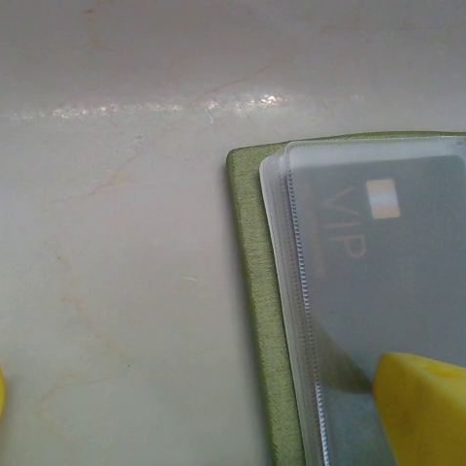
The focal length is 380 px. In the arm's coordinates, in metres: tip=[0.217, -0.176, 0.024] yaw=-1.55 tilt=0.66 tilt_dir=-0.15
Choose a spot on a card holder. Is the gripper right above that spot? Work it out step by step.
Card holder: pixel (252, 291)
Where the gripper would land: (181, 367)
Error right in the image ≈ 0.019 m
Error up in the image ≈ 0.020 m
Image right, in the arm's axes = (cos(yaw), sin(yaw)) = (cos(-1.55), sin(-1.55)) = (0.021, -1.000)
Image up, in the arm's axes = (-sin(yaw), cos(yaw)) = (1.000, 0.021)
Move = error right · image right + error up · image up = 0.019 · (0.021, -1.000) + 0.020 · (1.000, 0.021) = (0.020, -0.019) m
Target = tip + move = (0.217, -0.176) + (0.020, -0.019) = (0.237, -0.195) m
Distance to move = √(0.020² + (-0.019)²) = 0.028 m
Lined up (within 0.02 m)? 0.028 ≥ 0.02, so no
